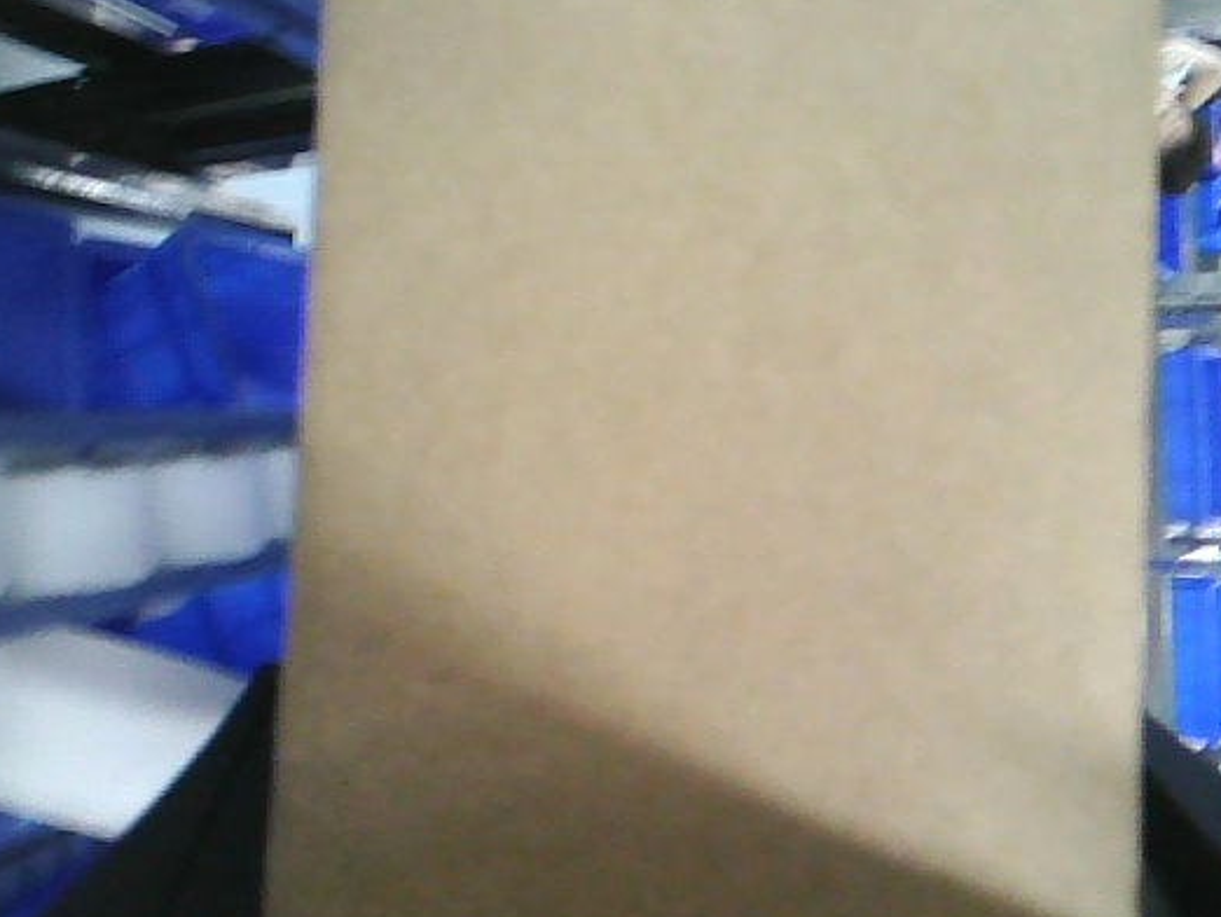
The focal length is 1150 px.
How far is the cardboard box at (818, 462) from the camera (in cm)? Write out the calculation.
True span ≈ 5.7 cm
Edges: (302, 450), (1146, 471)
Span in pixels = sqrt((1146 - 302)^2 + (471 - 450)^2) = 844 px
Distance from the camera = focal length * true span / span in pixels = 1150 * 5.7 / 844 = 7.8 cm
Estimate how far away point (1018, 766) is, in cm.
7.7
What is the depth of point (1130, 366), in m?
0.077
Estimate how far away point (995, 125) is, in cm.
7.8
